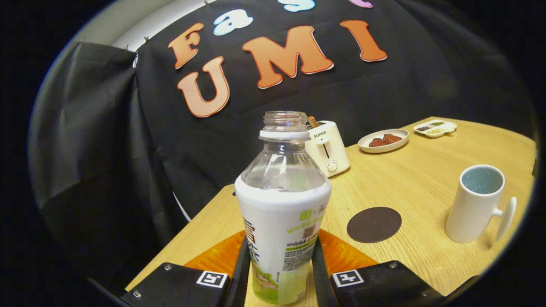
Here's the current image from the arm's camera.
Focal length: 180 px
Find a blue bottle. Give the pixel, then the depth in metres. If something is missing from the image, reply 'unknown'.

unknown

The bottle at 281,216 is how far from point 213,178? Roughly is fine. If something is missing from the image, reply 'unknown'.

0.85 meters

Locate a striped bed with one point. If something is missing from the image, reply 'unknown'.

unknown

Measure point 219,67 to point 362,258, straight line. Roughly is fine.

0.87 meters

